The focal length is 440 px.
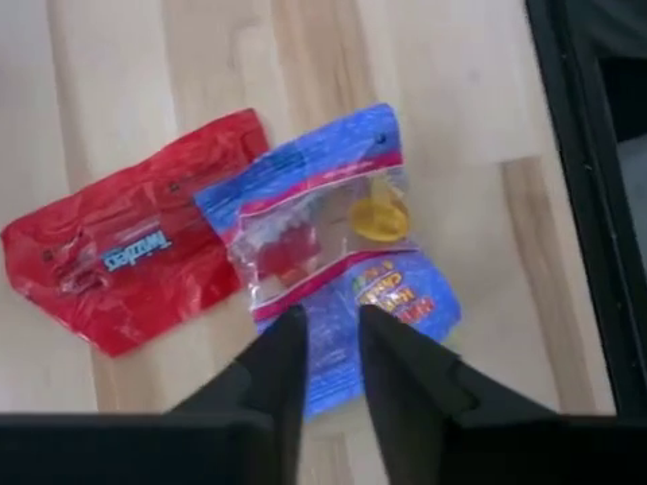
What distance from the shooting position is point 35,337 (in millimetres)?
160

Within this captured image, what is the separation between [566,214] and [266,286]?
0.115 m

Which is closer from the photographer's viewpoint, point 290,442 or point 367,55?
point 290,442

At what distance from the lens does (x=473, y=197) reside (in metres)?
0.169

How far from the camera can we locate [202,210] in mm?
150

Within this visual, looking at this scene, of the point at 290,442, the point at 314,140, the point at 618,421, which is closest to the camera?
the point at 618,421

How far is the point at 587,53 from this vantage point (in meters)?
0.173

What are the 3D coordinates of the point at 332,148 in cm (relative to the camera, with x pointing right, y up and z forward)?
(0.3, 3.1, 14.6)

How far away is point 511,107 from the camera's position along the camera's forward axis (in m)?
0.172

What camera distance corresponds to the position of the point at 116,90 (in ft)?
0.552

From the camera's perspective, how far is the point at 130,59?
169mm

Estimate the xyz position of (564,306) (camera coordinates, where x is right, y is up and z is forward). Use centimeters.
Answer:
(8.9, -2.4, 16.7)

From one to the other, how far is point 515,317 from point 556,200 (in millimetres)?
47

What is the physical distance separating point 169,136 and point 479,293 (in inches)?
5.22

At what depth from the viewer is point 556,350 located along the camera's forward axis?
166 millimetres

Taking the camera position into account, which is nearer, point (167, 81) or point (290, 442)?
point (290, 442)

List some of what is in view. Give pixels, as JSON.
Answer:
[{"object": "blue-and-clear flat candy packet", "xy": [333, 249]}]
